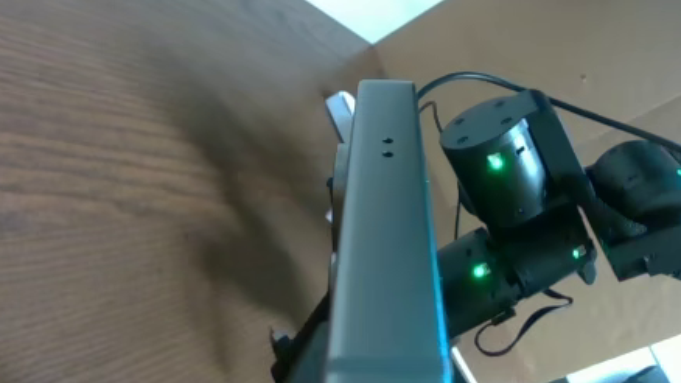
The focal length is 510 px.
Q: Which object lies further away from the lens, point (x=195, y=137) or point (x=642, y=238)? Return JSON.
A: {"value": "point (x=195, y=137)"}
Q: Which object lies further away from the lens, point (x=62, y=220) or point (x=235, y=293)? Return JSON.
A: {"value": "point (x=235, y=293)"}
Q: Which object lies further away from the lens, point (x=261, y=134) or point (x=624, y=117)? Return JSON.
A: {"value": "point (x=624, y=117)"}
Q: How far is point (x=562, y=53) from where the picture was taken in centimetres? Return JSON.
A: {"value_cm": 96.8}
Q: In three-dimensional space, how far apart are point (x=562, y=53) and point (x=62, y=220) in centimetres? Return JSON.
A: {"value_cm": 94.9}
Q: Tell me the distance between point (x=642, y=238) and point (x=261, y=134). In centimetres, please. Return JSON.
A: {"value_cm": 36.6}
